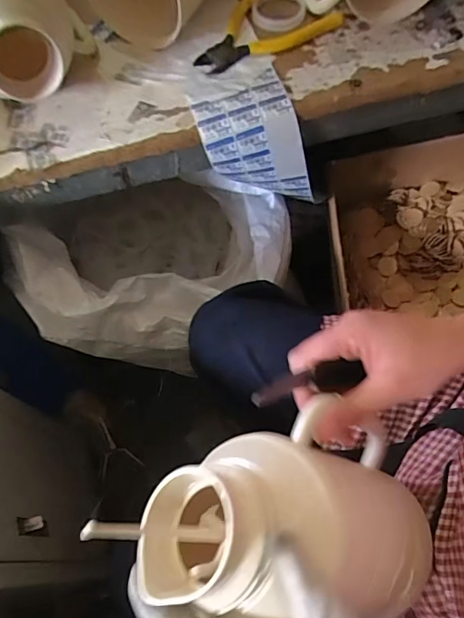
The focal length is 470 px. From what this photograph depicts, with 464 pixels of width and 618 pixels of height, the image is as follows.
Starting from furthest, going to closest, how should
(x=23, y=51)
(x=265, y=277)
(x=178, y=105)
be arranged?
(x=265, y=277) → (x=178, y=105) → (x=23, y=51)

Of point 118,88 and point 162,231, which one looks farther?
point 162,231

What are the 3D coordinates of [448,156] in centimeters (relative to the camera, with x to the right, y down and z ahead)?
(33.9, -22.2, 75.2)

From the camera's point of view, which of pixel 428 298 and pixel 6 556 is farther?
pixel 428 298

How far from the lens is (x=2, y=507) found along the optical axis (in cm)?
63.2

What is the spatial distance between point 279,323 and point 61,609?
0.756 meters

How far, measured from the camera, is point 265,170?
1.955 feet

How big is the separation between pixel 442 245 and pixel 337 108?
11.96 inches

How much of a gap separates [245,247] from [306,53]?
0.250 m

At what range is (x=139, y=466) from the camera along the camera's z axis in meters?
1.032

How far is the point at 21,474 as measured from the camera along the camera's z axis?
71.2 centimetres

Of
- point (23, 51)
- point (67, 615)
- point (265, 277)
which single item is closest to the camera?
point (23, 51)

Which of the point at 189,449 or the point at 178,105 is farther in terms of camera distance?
the point at 189,449

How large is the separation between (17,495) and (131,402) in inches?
16.90

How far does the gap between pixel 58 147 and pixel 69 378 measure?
553 mm

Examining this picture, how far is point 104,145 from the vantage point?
56.2 cm

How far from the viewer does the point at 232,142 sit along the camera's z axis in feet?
1.844

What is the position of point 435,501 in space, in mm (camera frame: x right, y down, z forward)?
(182, 174, 378)

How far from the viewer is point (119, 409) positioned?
1087 mm

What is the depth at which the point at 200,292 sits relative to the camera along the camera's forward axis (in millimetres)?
678

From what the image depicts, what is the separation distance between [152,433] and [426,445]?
0.803 m

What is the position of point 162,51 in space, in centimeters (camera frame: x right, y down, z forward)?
(-7.5, -28.3, 62.0)

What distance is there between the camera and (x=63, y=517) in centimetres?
75.1
